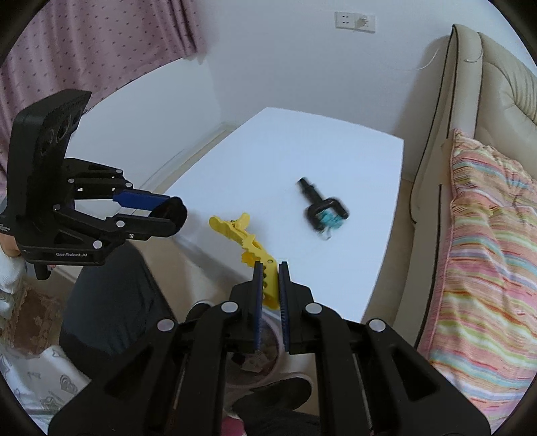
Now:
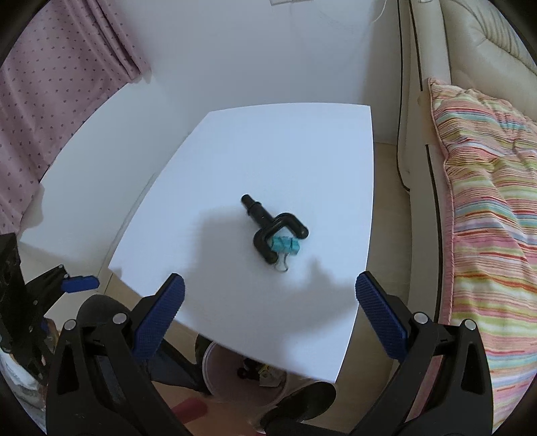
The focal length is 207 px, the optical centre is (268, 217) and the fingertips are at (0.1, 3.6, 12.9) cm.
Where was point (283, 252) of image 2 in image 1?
[329, 224]
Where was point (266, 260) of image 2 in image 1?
[315, 227]
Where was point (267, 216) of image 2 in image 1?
[319, 196]
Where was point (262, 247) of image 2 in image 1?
[314, 217]
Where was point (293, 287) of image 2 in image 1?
[333, 251]
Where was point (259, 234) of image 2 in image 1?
[312, 207]
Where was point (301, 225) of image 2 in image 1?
[343, 209]
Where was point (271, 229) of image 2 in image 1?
[322, 206]
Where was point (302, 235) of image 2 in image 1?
[344, 217]
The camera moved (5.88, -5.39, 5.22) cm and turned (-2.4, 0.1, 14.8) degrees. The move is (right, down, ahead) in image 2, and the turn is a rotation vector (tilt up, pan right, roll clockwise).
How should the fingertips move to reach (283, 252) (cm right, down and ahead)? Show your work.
In image 1: (329, 224)
Lens distortion: small
With the camera's turn undone = (329, 224) rotated by (2.4, -0.1, -14.8) degrees = (327, 200)
Parallax in y = 200 - 252 = -52 px
Pixels from centre = 200 - 217 = -17 px
Depth = (focal length × move down - pixels from centre × move ahead) / parallax = (207 × (-5.39) - (-17) × 5.22) / (-52) = (-1115.73 - (-88.74)) / (-52) = -1026.99 / (-52) = 19.7 cm
Right of the camera = (x - centre x) × depth / focal length = (283 - 268) × 19.7 / 207 = 1.4 cm
Down from the camera = (y - centre y) × depth / focal length = (252 - 217) × 19.7 / 207 = 3.3 cm
From the fingertips = (right, down, depth) - fingertips = (1.4, 3.3, 19.7) - (0.1, 3.6, 12.9) = (1.3, -0.3, 6.8) cm
Is that point where the fingertips would close? no
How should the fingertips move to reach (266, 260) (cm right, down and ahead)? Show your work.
In image 1: (315, 227)
Lens distortion: small
With the camera's turn undone = (315, 227) rotated by (2.4, -0.1, -14.8) degrees = (315, 206)
Parallax in y = 206 - 260 = -54 px
Pixels from centre = 206 - 217 = -11 px
Depth = (focal length × move down - pixels from centre × move ahead) / parallax = (207 × (-5.39) - (-11) × 5.22) / (-54) = (-1115.73 - (-57.42)) / (-54) = -1058.31 / (-54) = 19.6 cm
Right of the camera = (x - centre x) × depth / focal length = (266 - 268) × 19.6 / 207 = -0.2 cm
Down from the camera = (y - centre y) × depth / focal length = (260 - 217) × 19.6 / 207 = 4.1 cm
From the fingertips = (right, down, depth) - fingertips = (-0.2, 4.1, 19.6) - (0.1, 3.6, 12.9) = (-0.3, 0.5, 6.7) cm
Is that point where the fingertips would close? no
